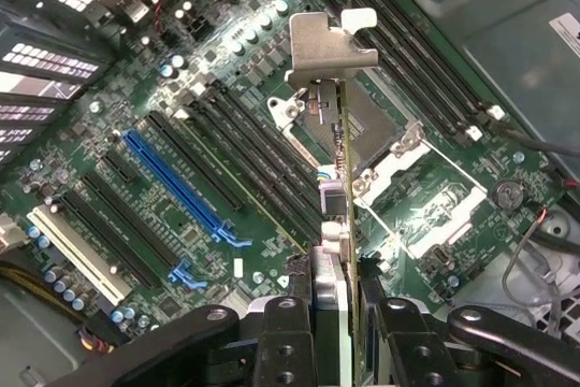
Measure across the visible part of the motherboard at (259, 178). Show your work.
Physical size: about 30.5 cm
Endpoints: (113, 319), (427, 18)
Apparent size = sqrt((427 - 113)^2 + (319 - 18)^2) = 435 px
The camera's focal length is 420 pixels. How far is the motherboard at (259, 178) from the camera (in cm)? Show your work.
Distance = focal length * physical size / apparent size = 420 * 30.5 / 435 = 29.4 cm
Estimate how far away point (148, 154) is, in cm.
28.8
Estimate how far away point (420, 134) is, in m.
0.294
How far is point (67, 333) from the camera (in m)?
0.286
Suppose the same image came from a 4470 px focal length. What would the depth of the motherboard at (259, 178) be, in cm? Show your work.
Distance = focal length * physical size / apparent size = 4470 * 30.5 / 435 = 313.4 cm
